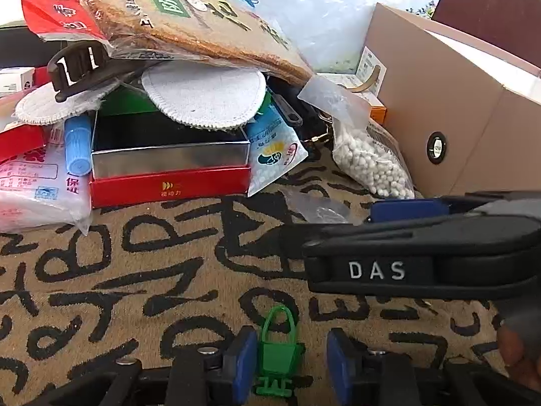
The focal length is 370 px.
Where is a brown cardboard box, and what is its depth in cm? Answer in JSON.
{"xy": [473, 117], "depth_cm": 22.7}
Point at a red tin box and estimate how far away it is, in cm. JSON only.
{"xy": [169, 170], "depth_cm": 20.9}
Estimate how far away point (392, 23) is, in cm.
33.6
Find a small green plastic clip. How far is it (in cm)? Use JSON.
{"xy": [278, 354], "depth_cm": 14.6}
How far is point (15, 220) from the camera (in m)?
0.16
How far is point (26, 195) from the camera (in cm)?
16.1
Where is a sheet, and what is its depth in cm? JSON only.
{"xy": [320, 208], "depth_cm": 24.6}
